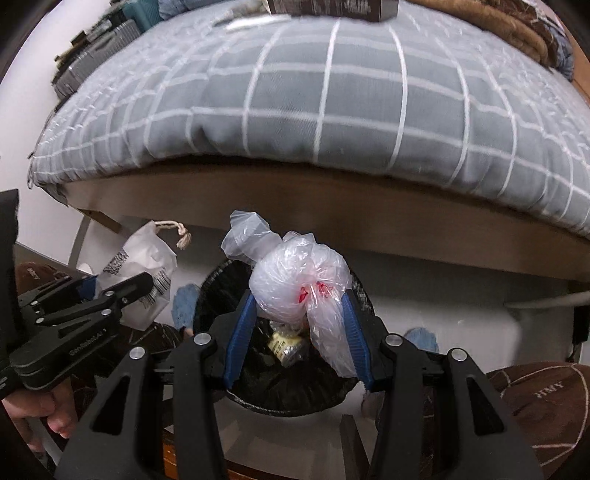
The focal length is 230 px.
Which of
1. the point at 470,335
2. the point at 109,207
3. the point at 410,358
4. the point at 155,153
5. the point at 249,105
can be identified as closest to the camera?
the point at 410,358

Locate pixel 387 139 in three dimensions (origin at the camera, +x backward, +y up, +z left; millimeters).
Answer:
(-122, 62, -53)

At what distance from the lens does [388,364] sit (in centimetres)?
6.5

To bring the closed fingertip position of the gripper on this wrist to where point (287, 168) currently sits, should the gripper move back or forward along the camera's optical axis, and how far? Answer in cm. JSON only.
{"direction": "forward", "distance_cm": 7.6}

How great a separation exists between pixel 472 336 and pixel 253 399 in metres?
0.588

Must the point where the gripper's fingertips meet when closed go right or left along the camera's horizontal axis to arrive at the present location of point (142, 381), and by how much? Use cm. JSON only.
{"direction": "left", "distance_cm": 5.1}

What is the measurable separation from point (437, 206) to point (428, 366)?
16.9 centimetres

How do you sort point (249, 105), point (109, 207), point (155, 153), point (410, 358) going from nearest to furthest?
1. point (410, 358)
2. point (249, 105)
3. point (155, 153)
4. point (109, 207)

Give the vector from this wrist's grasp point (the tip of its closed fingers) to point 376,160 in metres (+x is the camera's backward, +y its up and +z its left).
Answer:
(-0.007, 0.088, -0.048)

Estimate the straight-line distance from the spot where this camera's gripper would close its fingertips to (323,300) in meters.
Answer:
0.025

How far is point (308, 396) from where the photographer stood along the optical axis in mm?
295

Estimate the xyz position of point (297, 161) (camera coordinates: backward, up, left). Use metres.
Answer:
(-0.157, 0.057, 0.002)

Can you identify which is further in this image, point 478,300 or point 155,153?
point 478,300

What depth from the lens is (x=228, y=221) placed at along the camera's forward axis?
1.121ft

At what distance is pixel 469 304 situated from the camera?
497 mm

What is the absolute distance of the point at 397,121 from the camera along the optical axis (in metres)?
0.116

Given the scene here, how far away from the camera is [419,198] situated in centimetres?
18.7

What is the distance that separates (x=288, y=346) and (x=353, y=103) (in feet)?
1.545

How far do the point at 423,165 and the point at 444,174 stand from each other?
1.9cm

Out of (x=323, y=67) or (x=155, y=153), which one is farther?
(x=155, y=153)

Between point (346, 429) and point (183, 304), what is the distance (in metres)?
0.533

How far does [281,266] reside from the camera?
110 mm

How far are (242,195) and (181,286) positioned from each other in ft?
1.636

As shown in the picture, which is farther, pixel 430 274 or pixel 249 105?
pixel 430 274

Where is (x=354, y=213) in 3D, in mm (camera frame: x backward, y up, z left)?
(-243, 29, -59)

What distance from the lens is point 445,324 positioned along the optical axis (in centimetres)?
49.2

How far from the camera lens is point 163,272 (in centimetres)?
16.2
